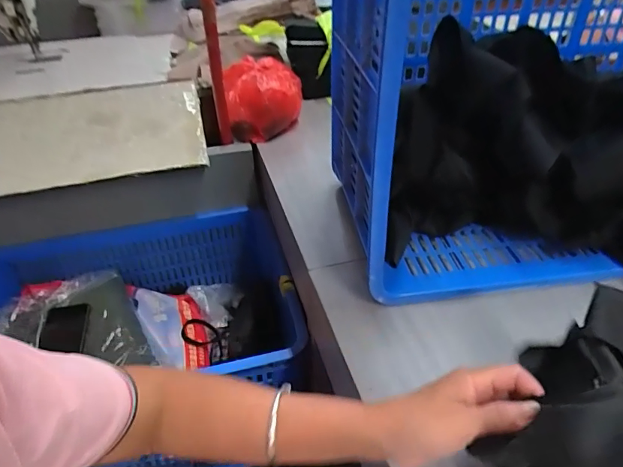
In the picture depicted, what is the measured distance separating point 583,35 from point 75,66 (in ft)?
4.223

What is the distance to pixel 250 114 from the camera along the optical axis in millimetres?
904

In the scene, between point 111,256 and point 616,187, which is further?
point 111,256

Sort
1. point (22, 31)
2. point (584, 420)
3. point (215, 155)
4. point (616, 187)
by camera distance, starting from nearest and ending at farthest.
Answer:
point (584, 420) < point (616, 187) < point (215, 155) < point (22, 31)

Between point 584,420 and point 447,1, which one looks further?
point 447,1

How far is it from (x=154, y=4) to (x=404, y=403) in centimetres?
183.1

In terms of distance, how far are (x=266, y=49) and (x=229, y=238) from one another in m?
0.500

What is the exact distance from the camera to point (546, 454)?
0.291 meters

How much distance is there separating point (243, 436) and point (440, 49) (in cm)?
49.7

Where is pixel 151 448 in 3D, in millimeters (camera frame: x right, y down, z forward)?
(-137, 183, 379)

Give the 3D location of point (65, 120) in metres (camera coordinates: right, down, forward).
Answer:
(-0.530, -0.243, 0.959)

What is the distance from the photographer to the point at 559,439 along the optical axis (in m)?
0.284

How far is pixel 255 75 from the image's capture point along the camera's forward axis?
868 mm

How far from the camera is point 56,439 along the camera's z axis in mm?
281

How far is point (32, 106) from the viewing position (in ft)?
3.340

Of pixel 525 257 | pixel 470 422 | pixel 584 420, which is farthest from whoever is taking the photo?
pixel 525 257

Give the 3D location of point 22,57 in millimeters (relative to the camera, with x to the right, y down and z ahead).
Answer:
(-828, -505, 1277)

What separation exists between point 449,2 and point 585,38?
255 millimetres

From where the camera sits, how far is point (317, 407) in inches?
14.76

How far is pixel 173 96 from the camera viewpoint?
3.486ft

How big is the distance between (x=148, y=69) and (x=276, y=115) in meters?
0.542

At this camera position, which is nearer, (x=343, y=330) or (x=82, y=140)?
(x=343, y=330)

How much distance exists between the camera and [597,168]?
52.3cm
